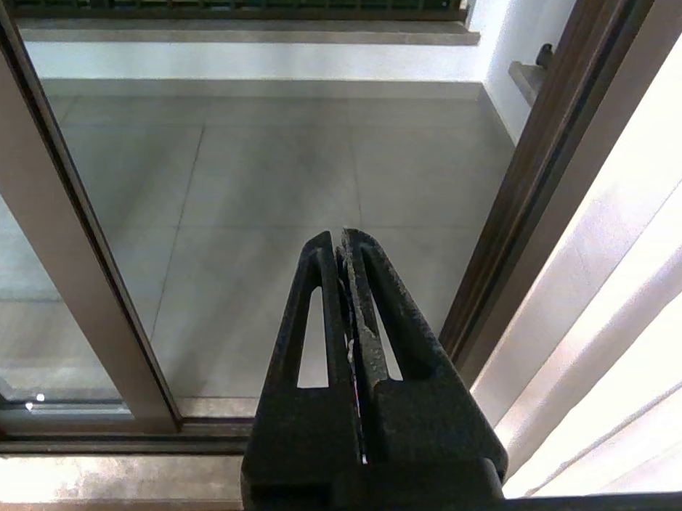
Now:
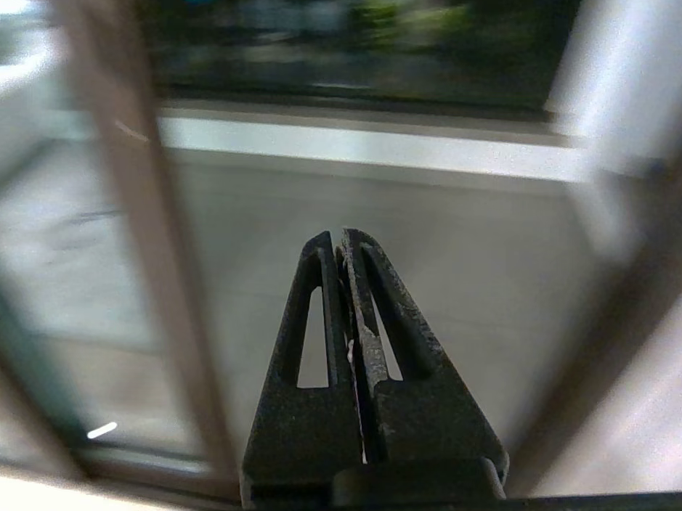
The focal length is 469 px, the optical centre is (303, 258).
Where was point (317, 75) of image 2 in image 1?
out of view
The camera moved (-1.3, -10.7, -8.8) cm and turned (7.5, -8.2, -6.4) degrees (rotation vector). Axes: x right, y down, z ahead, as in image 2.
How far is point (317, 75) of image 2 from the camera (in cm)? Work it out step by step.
In image 1: out of view, so can't triangulate
Depth by eye ~ 197.1 cm
